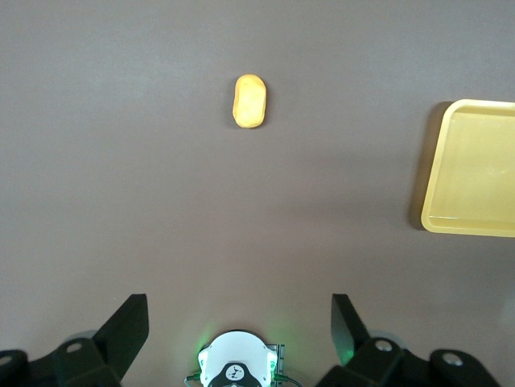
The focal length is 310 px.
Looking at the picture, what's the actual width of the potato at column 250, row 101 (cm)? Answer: Approx. 5.8 centimetres
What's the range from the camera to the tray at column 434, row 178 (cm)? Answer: Approx. 60.8 centimetres
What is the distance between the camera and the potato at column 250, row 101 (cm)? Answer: Approx. 53.7 centimetres
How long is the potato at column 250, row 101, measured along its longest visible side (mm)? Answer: Approx. 93 millimetres
